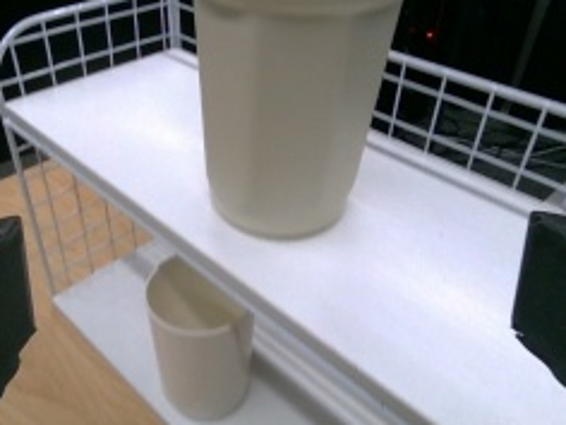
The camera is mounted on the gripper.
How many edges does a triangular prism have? Nine edges
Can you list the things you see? Two cream containers, a white wire-sided rack, a wooden surface, gripper fingers
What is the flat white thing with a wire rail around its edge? It is a shelf of a white rack.
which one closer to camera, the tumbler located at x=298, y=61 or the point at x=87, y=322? That would be the tumbler located at x=298, y=61.
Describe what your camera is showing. A white rack with wire sides holds one cream container on its upper level and another on the level below, with dark gripper fingers at the edges of the view.
